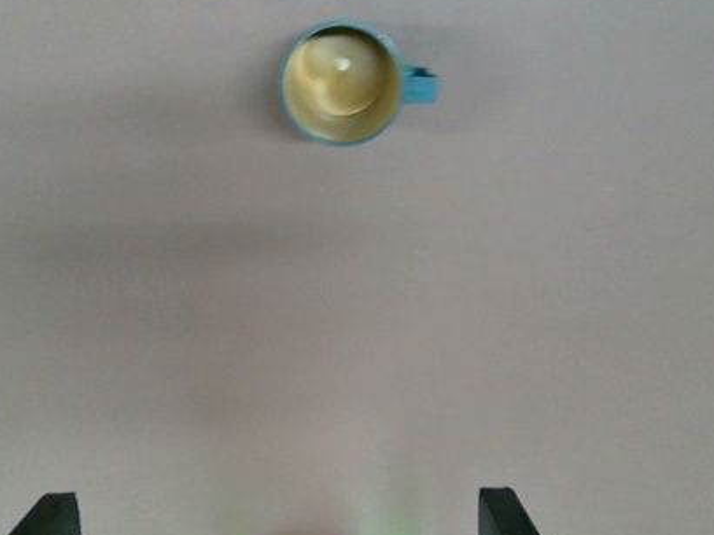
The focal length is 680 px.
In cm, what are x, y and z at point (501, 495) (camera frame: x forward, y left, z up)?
(14.2, -3.0, -4.7)

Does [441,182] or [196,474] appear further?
[196,474]

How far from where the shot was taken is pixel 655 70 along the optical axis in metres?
0.53

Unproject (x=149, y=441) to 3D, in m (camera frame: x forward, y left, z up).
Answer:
(0.660, 0.205, -0.172)

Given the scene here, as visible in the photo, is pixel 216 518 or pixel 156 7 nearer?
pixel 156 7

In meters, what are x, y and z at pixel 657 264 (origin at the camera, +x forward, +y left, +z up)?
(0.598, -0.259, 0.002)

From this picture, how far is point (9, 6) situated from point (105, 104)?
0.329ft

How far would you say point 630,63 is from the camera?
531 millimetres

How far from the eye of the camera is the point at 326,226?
0.58 m

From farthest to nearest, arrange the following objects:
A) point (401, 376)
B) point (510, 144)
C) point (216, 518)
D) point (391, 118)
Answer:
point (216, 518) > point (401, 376) > point (510, 144) > point (391, 118)

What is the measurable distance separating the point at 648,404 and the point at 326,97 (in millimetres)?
418

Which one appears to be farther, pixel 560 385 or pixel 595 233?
pixel 560 385

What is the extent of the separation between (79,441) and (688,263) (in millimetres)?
592

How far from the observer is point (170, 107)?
0.54 metres

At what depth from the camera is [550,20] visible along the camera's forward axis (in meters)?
0.52

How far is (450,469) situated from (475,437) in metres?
0.04

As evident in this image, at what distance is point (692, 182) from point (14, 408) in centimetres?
64.8

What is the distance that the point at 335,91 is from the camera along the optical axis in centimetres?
52.8

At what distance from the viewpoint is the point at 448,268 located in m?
0.59

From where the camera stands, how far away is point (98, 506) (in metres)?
0.69

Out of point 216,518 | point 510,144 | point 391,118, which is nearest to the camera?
point 391,118

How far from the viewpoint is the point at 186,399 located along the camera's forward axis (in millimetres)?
642

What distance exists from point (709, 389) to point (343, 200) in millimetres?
388
